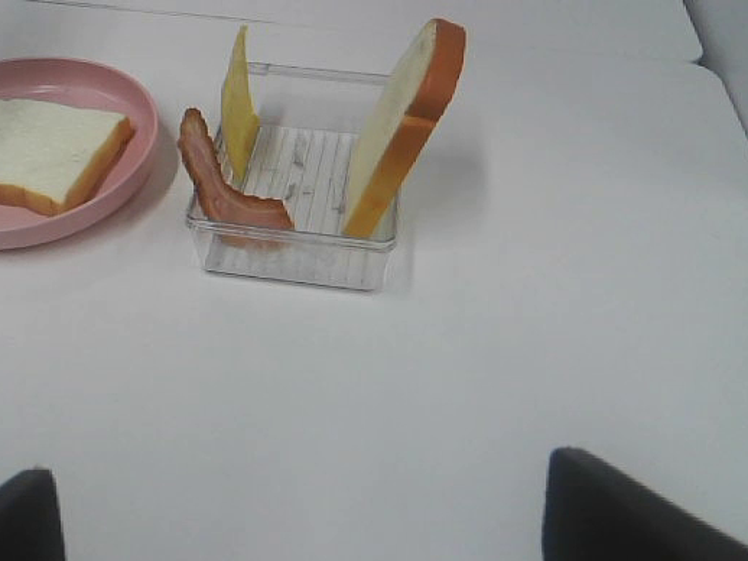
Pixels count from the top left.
**What distance separates the bacon located at <223, 203> from the camera? (Unit: cm)**
about 46.5 cm

**gripper to the bacon located at <223, 203>: go left or go right?**
left

